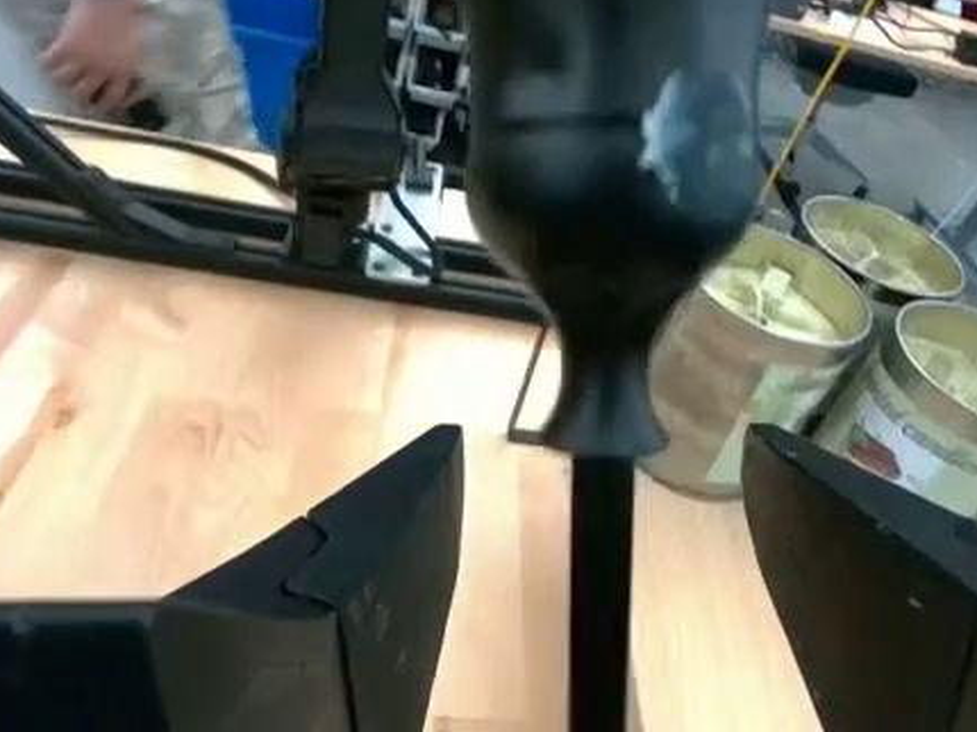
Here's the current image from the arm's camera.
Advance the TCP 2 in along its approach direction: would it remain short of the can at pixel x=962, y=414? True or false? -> true
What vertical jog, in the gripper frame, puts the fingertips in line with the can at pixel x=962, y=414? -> 2.4 in down
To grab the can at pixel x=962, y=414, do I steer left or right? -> right
